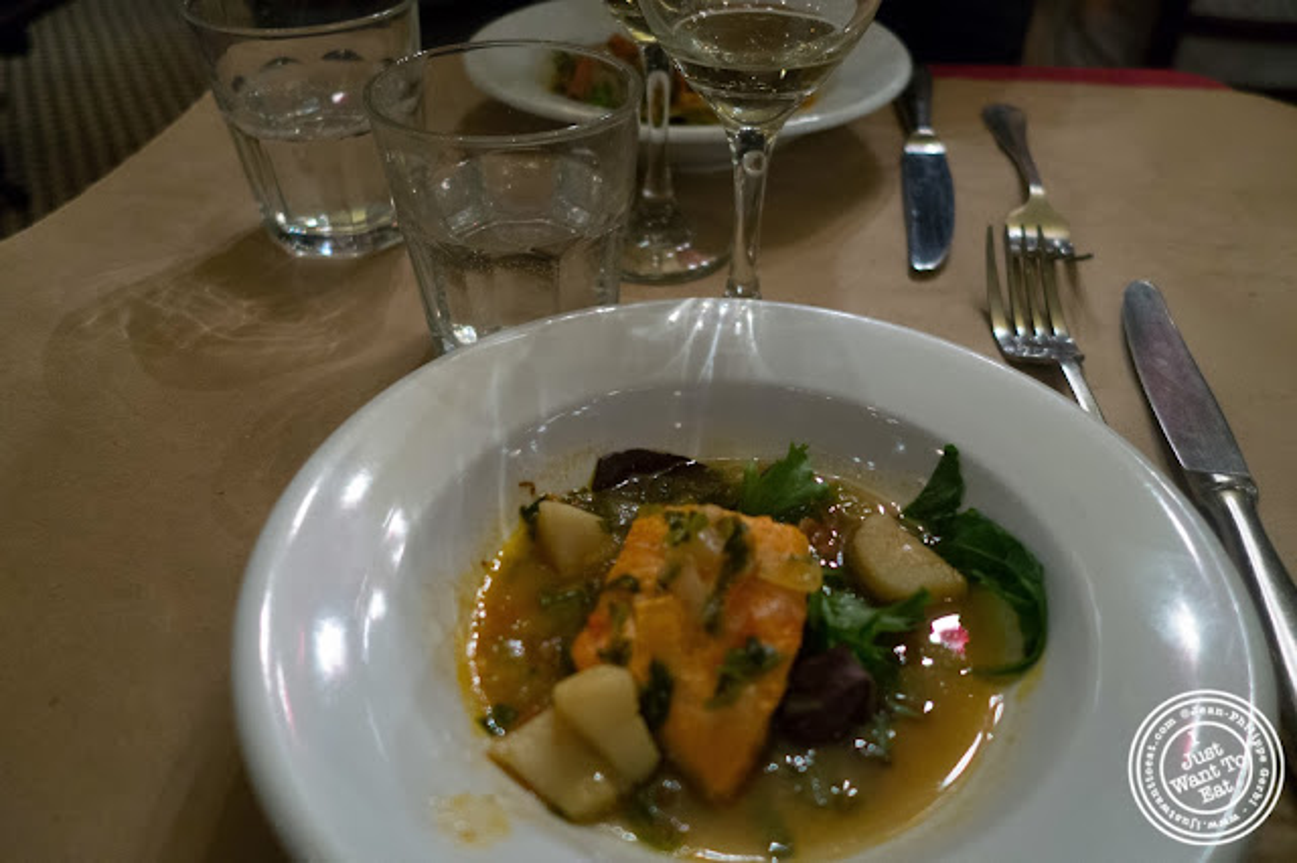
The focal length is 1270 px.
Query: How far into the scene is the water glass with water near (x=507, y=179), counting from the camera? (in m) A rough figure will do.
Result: approx. 0.38m
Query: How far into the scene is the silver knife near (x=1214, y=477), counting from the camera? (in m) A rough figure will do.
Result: approx. 0.33m
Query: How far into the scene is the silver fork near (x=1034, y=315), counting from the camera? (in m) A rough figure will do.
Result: approx. 0.41m
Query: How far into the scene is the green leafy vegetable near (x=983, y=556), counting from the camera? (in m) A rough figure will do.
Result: approx. 0.31m
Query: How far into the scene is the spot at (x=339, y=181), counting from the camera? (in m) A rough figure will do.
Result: approx. 0.45m
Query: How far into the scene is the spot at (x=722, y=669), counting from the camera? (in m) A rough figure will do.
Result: approx. 0.27m
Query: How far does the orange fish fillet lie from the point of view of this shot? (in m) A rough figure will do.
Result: approx. 0.27m
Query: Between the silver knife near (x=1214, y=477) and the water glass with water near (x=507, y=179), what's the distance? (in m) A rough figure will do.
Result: approx. 0.21m
